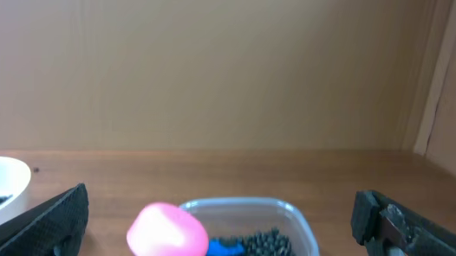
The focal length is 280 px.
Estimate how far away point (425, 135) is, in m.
0.673
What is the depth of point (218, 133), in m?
0.652
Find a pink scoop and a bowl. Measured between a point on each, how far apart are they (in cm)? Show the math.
Pink scoop: at (167, 233), depth ≈ 23.2 cm
Bowl: at (231, 216), depth ≈ 35.7 cm
Gap in the image plane ≈ 6.7 cm
Depth gap = 35.7 - 23.2 = 12.5 cm
Total distance = sqrt(gap in the image plane^2 + depth gap^2) = sqrt(6.7^2 + 12.5^2) = 14.2 cm
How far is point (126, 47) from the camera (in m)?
0.583
